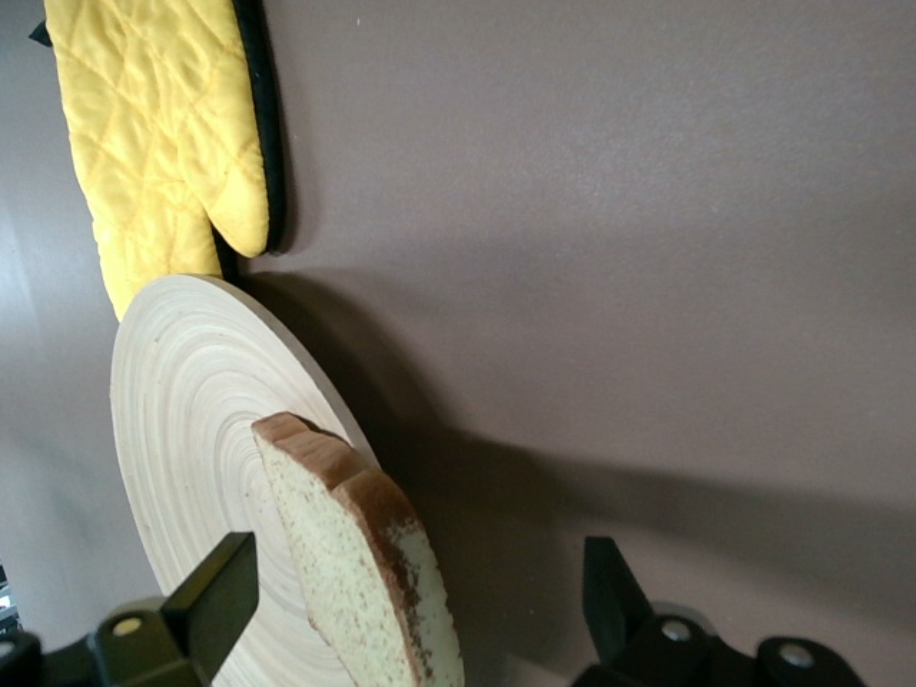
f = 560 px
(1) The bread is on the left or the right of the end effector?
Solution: Left.
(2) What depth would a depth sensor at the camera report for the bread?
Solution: Approximately 0.183 metres.
